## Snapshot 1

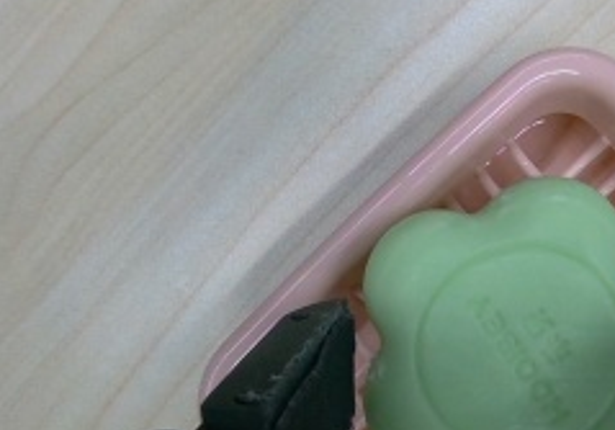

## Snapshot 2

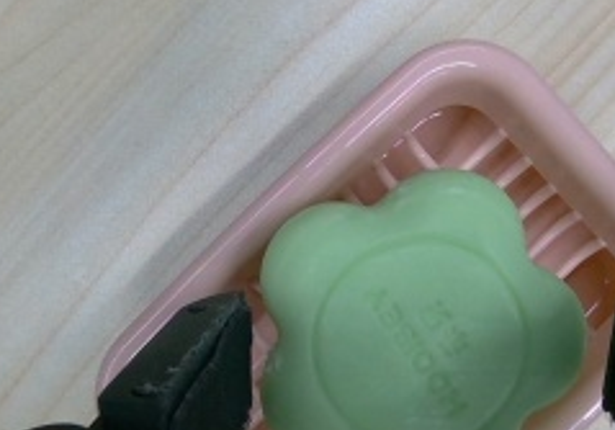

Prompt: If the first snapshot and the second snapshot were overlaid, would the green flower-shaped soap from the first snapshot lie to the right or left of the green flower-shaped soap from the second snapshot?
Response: right

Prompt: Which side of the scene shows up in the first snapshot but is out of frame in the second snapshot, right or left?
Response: left

